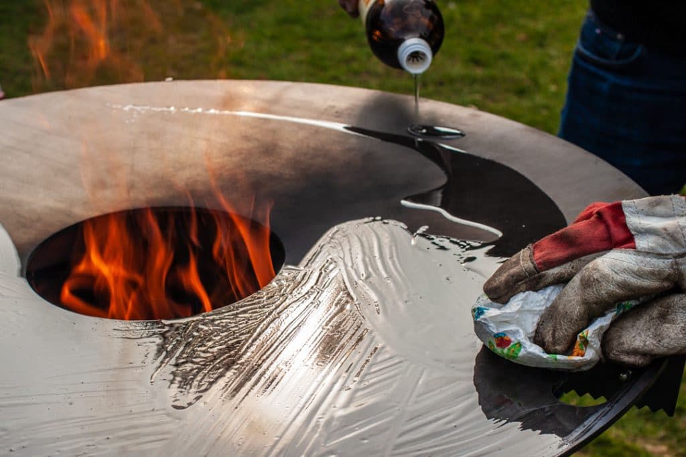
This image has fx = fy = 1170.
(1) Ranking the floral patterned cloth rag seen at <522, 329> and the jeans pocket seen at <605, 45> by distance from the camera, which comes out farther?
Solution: jeans pocket
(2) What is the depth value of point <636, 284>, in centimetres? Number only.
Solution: 113.6
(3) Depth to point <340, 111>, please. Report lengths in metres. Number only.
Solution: 1.692
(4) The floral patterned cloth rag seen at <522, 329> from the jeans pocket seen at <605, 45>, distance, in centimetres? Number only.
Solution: 71.0
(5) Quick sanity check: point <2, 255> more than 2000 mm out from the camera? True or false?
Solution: false
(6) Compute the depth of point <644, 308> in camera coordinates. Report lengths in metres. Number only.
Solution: 1.160
